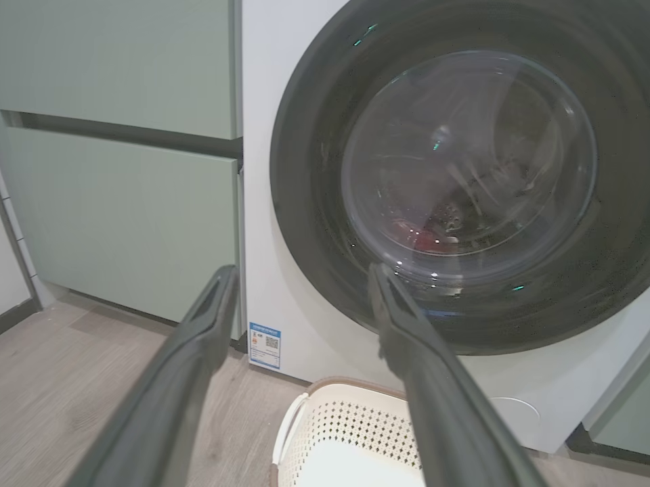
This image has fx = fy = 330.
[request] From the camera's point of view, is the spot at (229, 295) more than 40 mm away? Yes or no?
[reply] Yes.
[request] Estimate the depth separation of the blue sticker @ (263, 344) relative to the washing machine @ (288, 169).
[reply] 231 mm.
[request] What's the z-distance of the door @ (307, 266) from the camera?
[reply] 511 mm.
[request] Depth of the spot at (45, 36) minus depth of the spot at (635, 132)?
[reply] 166 mm.
